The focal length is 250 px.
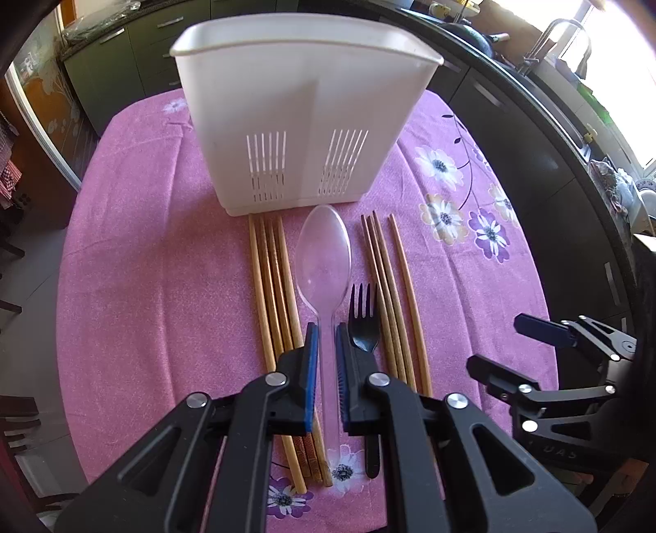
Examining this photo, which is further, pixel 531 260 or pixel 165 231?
pixel 531 260

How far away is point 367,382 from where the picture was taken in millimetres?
78

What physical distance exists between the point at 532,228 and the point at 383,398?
0.755 m

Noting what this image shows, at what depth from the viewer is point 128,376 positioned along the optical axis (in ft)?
0.496

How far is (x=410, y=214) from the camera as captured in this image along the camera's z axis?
24.6cm

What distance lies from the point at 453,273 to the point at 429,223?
5.8cm

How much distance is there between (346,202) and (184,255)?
0.515 feet

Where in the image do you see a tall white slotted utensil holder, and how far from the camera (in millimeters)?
(304, 123), 129 millimeters

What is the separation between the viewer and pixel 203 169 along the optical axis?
22.8 centimetres

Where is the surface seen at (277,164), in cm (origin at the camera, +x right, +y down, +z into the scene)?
(-3.2, -7.2, 16.0)

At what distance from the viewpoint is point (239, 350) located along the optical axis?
0.586 feet

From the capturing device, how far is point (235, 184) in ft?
0.556

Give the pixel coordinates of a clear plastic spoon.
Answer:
(324,254)

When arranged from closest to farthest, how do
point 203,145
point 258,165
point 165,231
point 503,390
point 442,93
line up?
1. point 503,390
2. point 203,145
3. point 258,165
4. point 165,231
5. point 442,93

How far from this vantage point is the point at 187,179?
0.724ft

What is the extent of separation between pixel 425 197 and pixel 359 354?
223 mm

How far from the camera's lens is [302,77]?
3.83 inches

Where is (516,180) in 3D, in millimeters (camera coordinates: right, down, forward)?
(532, -247, 520)

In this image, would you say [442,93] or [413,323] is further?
[442,93]
